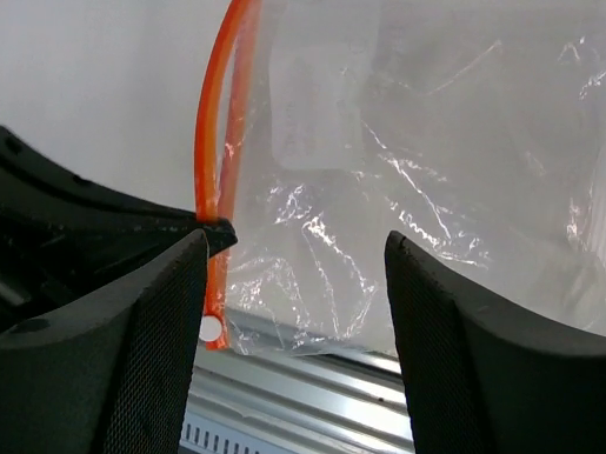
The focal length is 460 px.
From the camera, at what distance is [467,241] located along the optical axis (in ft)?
1.21

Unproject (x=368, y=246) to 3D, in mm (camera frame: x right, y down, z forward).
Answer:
(58, 14, 395)

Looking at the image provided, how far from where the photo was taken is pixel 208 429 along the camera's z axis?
466mm

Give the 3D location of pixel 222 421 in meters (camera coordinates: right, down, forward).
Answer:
(-0.081, 0.195, 0.460)

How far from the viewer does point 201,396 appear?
1.533ft

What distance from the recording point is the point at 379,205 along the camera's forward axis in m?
0.39

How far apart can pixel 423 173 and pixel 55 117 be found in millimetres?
407

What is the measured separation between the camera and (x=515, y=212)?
354 millimetres

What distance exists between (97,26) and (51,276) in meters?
0.38

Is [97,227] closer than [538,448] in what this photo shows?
No

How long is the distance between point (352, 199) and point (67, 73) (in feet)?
1.15

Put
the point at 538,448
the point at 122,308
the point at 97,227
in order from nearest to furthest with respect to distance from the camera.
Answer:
the point at 538,448, the point at 122,308, the point at 97,227

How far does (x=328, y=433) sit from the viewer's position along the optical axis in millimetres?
422

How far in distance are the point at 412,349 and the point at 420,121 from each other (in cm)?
27.6

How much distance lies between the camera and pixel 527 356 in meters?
0.07

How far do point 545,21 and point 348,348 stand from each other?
1.023 feet

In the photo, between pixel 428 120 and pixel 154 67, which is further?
pixel 154 67

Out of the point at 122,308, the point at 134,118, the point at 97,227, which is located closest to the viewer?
the point at 122,308

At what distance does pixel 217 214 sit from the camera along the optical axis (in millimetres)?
247

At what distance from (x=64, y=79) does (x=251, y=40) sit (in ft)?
0.76

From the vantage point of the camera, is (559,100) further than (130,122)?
No

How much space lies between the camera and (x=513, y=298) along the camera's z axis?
35.9cm

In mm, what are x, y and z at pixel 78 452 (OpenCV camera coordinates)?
(-37, 38, 75)
